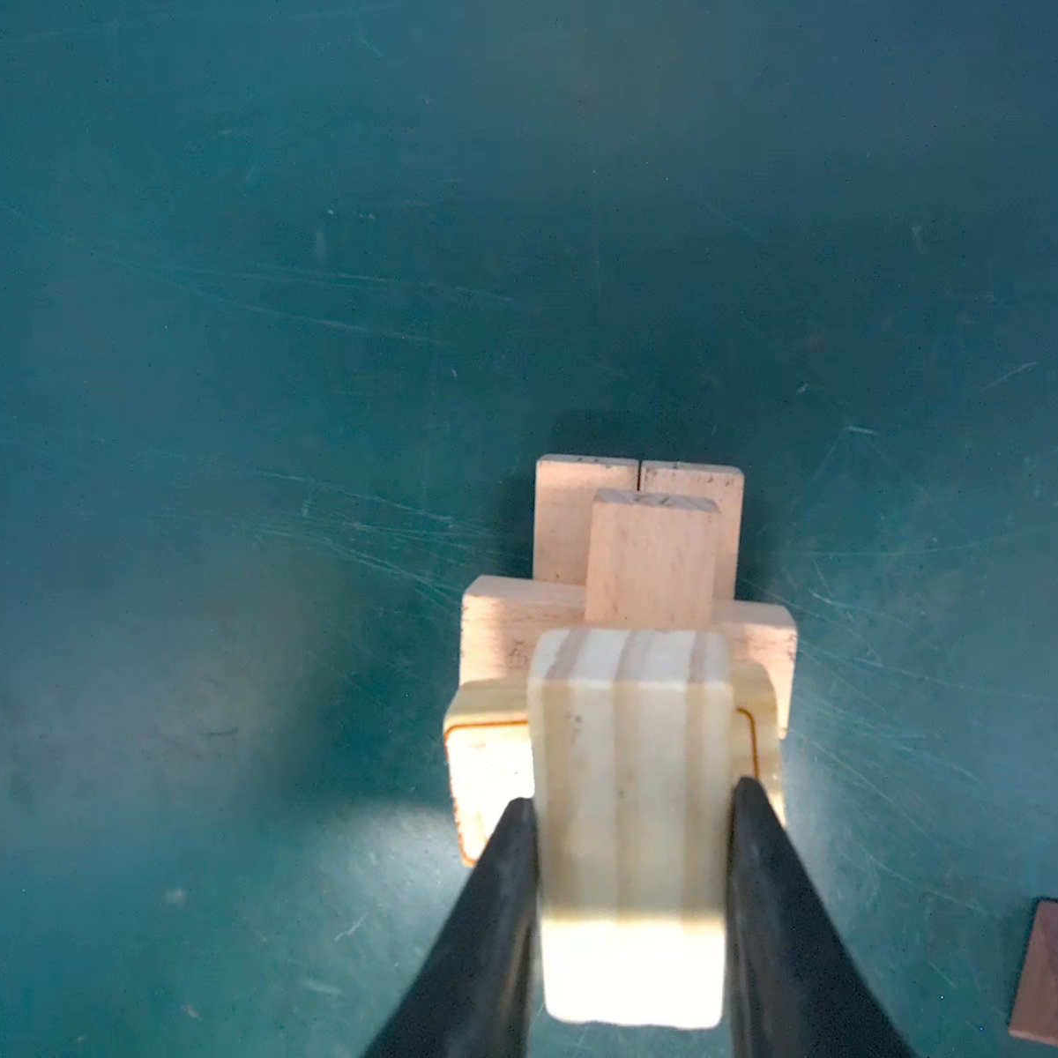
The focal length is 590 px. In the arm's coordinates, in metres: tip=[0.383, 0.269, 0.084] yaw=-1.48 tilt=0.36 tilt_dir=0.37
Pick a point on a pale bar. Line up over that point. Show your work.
Pale bar: pixel (628, 715)
Going straight down, the gripper lands at: (595, 824)
Error right in the image ≈ 0.006 m
Error up in the image ≈ 0.024 m
Image right, in the arm's axes = (cos(yaw), sin(yaw)) = (cos(-1.48), sin(-1.48)) = (0.091, -0.996)
Image up, in the arm's axes = (-sin(yaw), cos(yaw)) = (0.996, 0.091)
Move = error right × image right + error up × image up = 0.006 × (0.091, -0.996) + 0.024 × (0.996, 0.091) = (0.024, -0.004) m
Target = tip + move = (0.383, 0.269) + (0.024, -0.004) = (0.407, 0.265) m
Length of the move = √(0.024² + (-0.004)²) = 0.024 m
Lined up before the move (within 0.02 m)? 0.024 ≥ 0.02, so no
